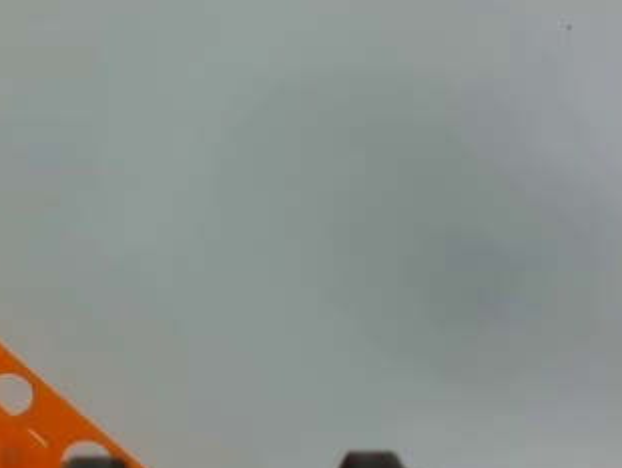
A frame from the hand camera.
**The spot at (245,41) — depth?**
21.9 in

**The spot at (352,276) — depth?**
19.4 in

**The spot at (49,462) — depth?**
15.2 in

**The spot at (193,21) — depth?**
22.0 in

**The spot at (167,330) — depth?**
18.0 in

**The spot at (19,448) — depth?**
15.3 in

